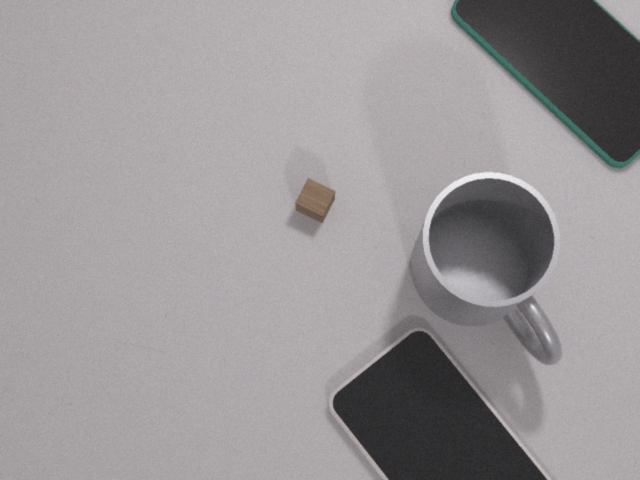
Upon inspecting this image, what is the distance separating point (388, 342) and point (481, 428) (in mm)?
72

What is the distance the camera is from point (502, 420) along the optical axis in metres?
0.614

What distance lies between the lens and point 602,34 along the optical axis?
66.1 centimetres

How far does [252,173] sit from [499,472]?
0.225 metres

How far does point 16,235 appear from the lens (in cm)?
64.4

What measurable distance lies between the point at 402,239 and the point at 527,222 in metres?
0.077

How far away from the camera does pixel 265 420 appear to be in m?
0.621

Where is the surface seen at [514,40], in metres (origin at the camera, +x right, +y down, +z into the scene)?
(0.118, -0.121, 0.661)

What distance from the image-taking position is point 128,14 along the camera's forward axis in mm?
673

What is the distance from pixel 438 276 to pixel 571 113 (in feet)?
0.523

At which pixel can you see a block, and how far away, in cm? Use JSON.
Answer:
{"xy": [315, 200], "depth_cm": 62.8}

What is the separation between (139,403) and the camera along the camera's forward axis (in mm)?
623

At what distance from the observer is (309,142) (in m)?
0.656

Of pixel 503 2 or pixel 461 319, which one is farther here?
pixel 503 2

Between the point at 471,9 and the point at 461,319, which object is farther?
the point at 471,9

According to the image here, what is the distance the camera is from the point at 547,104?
65.4 centimetres

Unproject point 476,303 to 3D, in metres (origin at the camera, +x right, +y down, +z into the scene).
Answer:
(0.080, 0.033, 0.556)
